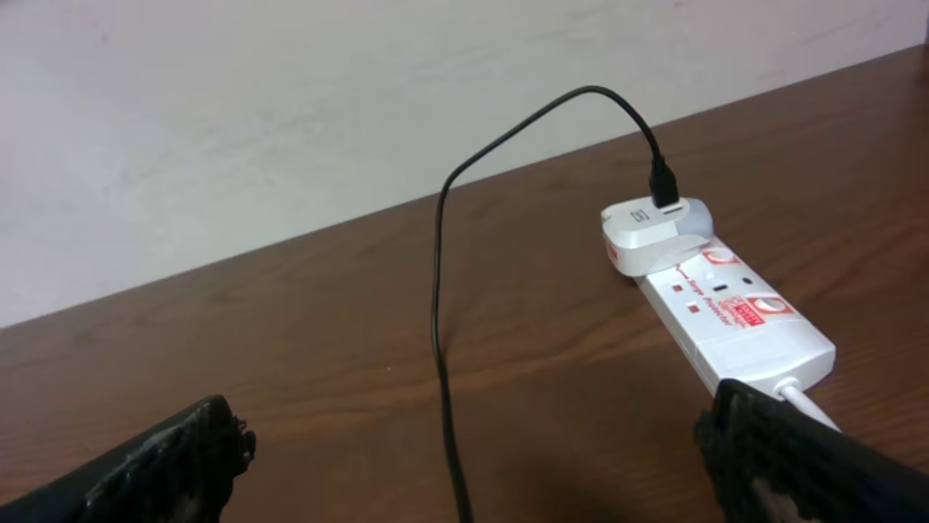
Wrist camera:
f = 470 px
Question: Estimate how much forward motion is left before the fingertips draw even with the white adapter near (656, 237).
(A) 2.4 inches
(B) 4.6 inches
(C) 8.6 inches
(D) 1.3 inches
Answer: (C) 8.6 inches

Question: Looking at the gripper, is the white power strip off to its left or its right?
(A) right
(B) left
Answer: (A) right

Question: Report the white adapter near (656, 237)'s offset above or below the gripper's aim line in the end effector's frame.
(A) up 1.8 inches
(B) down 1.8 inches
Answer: (B) down 1.8 inches

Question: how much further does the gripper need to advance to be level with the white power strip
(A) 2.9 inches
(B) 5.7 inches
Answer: (B) 5.7 inches

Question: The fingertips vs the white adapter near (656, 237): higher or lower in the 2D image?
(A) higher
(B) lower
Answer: (B) lower

